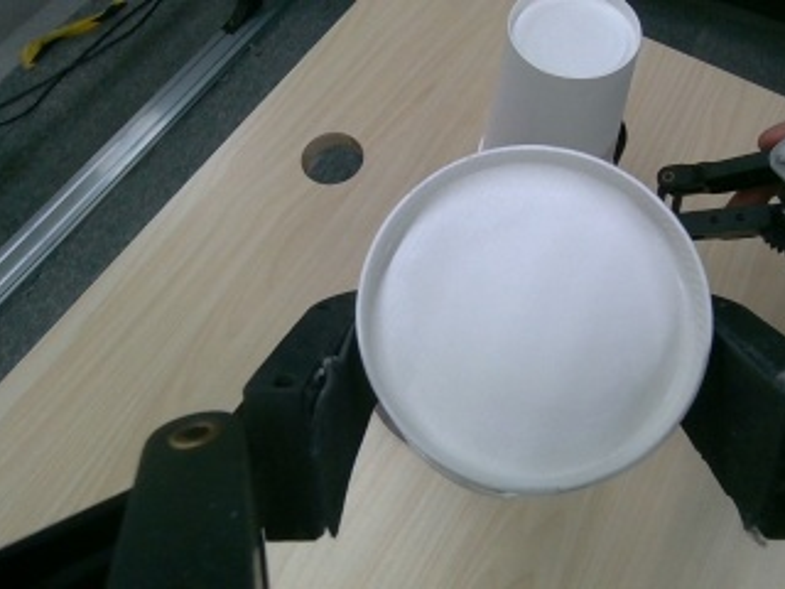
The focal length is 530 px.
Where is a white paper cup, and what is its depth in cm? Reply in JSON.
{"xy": [533, 320], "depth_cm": 8.4}
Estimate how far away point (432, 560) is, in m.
0.322
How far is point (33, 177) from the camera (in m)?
1.181
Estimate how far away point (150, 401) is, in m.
0.358
